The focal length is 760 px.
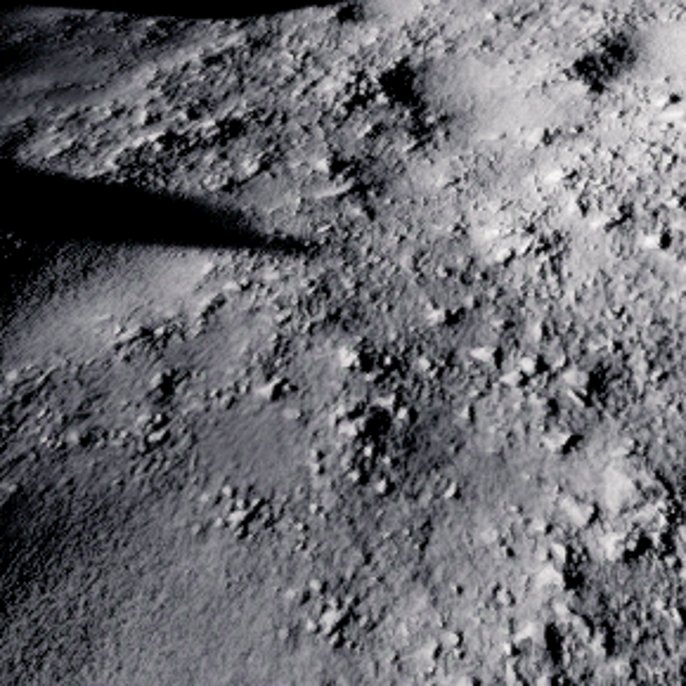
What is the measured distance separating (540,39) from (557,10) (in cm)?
39

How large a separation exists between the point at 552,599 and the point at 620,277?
3.81 ft

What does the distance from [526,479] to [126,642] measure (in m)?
1.08

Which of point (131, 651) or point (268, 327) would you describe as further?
point (268, 327)

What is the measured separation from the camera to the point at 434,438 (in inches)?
88.3

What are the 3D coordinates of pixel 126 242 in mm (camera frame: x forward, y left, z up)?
(3106, 918, 439)

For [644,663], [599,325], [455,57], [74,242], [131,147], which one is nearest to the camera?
[644,663]

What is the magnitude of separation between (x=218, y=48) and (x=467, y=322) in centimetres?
332

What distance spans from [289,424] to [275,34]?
364 cm

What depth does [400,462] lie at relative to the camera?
7.18 feet

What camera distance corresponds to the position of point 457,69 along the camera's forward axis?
401 centimetres

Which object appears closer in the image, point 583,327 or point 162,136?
point 583,327

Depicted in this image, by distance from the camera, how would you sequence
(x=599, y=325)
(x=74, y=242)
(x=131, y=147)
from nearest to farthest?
(x=599, y=325)
(x=74, y=242)
(x=131, y=147)

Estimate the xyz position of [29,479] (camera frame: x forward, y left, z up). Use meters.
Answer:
(2.20, 0.91, -0.38)

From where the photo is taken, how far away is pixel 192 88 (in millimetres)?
4399

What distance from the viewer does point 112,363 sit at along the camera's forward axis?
2.53 meters

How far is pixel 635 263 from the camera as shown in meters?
2.62

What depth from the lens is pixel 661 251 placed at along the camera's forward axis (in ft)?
8.60

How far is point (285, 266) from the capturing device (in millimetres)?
2885

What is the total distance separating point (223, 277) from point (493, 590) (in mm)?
1490

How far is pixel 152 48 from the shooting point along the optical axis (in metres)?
5.05

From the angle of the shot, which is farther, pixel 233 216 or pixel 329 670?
pixel 233 216

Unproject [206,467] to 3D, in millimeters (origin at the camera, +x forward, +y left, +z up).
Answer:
(2206, 394, -335)
